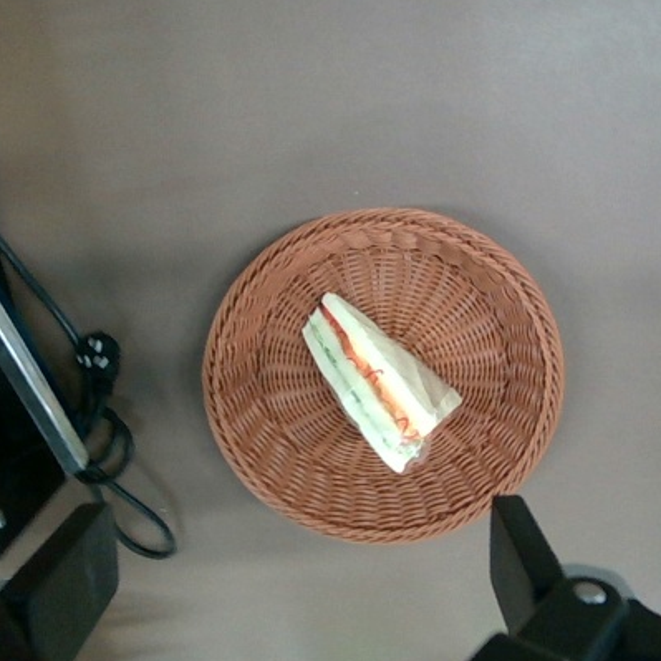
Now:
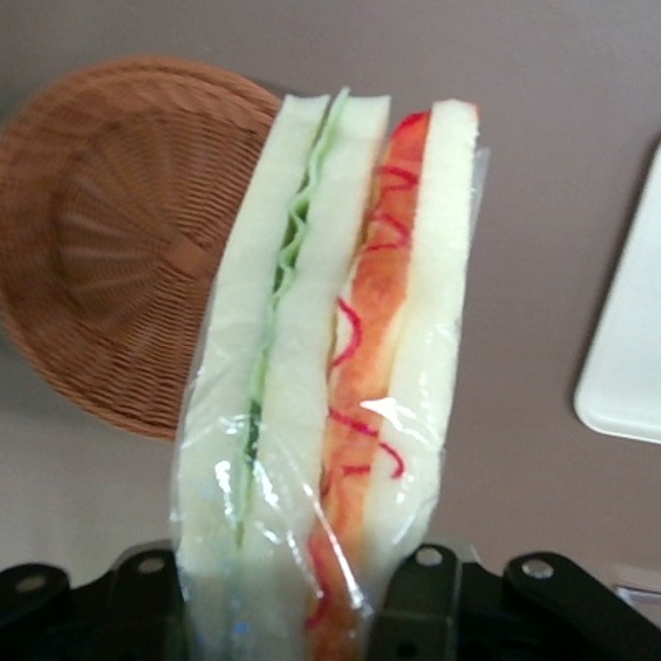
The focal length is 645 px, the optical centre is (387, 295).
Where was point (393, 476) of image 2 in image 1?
moved
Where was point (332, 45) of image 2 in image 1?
[462, 160]
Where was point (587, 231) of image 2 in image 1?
out of view
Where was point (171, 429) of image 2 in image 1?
[404, 530]
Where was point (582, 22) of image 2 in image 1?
out of view
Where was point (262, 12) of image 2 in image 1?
[399, 151]
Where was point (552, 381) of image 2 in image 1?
out of view
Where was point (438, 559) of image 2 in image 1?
on the gripper
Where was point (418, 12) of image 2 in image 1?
[527, 113]
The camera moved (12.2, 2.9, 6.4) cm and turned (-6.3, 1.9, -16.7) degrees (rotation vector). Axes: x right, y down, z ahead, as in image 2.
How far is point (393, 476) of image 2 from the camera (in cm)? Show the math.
In image 1: it moved, so can't triangulate
Depth ≈ 12.1 cm
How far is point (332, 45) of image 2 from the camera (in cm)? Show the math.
In image 1: (462, 160)
Lens distortion: small
Without the rotation = (462, 160) rotated by (6.3, -1.9, 16.7) degrees = (489, 111)
Shift in x = 489 − 332 = 157 px
Pixels from centre = 489 − 387 = 102 px
Depth = (focal length × move right − pixels from centre × move ahead) ÷ shift = (645 × 12.2 − 102 × 6.4) ÷ 157 = (7869 − 652.8) ÷ 157 = 7216.2 ÷ 157 = 46.0 cm
